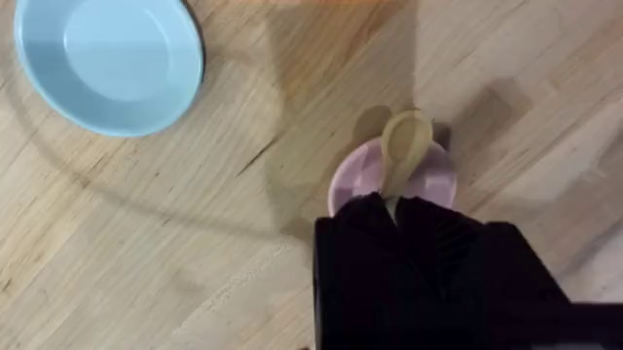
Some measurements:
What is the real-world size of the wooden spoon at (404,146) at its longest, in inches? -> roughly 1.7 inches
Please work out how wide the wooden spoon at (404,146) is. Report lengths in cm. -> roughly 2.6 centimetres
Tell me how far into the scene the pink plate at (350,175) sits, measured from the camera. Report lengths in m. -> roughly 0.207 metres
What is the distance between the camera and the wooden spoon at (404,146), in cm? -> roughly 20.7 centimetres
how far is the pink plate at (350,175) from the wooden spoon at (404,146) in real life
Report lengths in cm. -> roughly 3.6 centimetres
